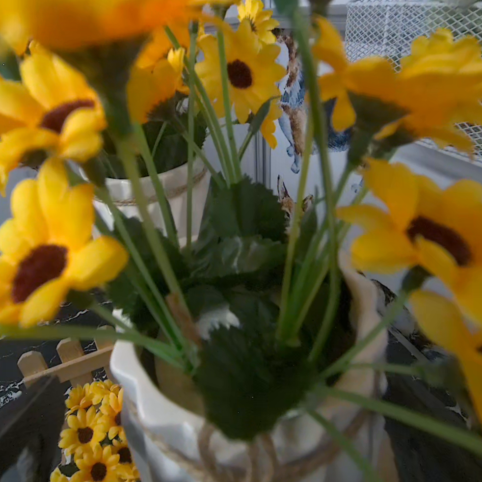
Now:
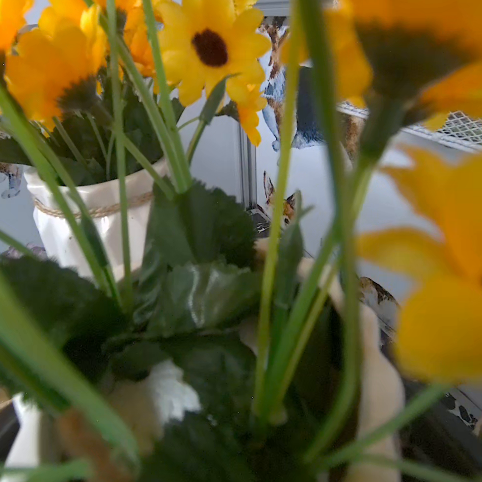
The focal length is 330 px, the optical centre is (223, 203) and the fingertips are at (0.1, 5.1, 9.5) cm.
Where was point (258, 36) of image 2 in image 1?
[276, 64]
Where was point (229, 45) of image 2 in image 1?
[254, 72]
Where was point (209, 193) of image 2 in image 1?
[253, 186]
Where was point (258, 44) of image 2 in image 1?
[276, 71]
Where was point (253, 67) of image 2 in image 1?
[272, 89]
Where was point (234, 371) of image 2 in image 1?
[264, 315]
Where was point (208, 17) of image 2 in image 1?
[238, 51]
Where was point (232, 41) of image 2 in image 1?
[256, 69]
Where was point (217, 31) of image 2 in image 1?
[244, 61]
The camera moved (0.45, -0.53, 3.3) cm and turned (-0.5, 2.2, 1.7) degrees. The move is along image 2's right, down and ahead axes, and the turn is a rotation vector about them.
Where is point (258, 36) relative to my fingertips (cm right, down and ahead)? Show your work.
In image 1: (276, 64)
Lens distortion: small
Corrected for the turn = (276, 64) rotated by (0.5, -2.2, -1.7) degrees = (259, 60)
Parallax in y = 60 - 36 = 24 px
Pixels from centre = 60 - 203 = -143 px
Depth = (focal length * move down - pixels from centre * move ahead) / parallax = (330 * (-0.53) - (-143) * 3.3) / 24 = (-174.9 - (-471.9)) / 24 = 297 / 24 = 12.4 cm
Right of the camera ≈ 1.3 cm
Down from the camera ≈ -5.9 cm
From the fingertips = (right, down, depth) - fingertips = (1.3, -5.9, 12.4) - (0.1, 5.1, 9.5) = (1.2, -11.0, 2.9) cm
Would closing now pinch that exact spot? no
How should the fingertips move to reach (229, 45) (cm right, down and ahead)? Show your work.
In image 1: (254, 72)
Lens distortion: small, but non-square pixels can throw off triangulation
Depth by eye ≈ 11.5 cm
Right of the camera ≈ 0.2 cm
Down from the camera ≈ -5.1 cm
From the fingertips = (right, down, depth) - fingertips = (0.2, -5.1, 11.5) - (0.1, 5.1, 9.5) = (0.1, -10.2, 2.0) cm
Would closing now pinch that exact spot? no
